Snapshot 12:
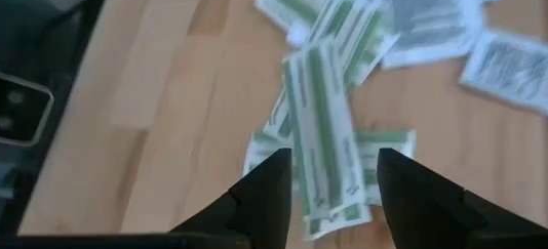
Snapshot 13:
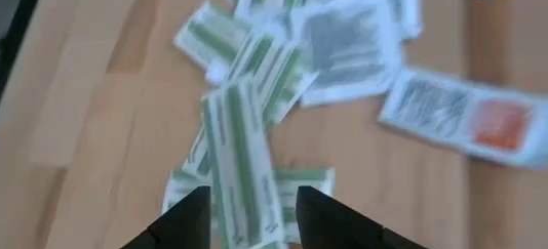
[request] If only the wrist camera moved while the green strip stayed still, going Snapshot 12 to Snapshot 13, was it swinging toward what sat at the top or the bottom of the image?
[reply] the top
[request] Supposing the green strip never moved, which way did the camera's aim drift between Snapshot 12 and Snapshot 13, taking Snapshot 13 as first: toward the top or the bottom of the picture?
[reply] the bottom
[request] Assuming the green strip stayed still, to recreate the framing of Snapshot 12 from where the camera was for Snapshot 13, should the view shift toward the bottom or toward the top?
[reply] toward the bottom
